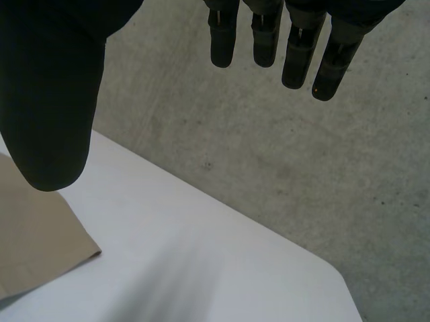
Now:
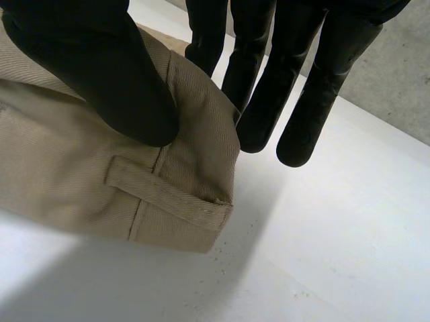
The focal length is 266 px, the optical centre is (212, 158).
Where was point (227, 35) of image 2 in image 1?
[128, 152]
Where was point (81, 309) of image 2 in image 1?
out of view
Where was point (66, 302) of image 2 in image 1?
out of view
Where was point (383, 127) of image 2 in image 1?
[253, 230]
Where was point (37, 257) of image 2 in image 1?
out of view
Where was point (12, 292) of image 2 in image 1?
out of view
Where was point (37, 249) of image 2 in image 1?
out of view
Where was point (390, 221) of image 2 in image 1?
out of view
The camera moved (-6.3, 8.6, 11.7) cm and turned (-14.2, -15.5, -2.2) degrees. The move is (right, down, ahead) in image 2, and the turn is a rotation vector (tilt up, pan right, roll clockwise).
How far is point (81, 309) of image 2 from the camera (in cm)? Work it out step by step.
In image 1: out of view, so can't triangulate
Depth by eye: about 10.2 cm
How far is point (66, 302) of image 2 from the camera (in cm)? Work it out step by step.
In image 1: out of view, so can't triangulate
Depth by eye: about 10.2 cm
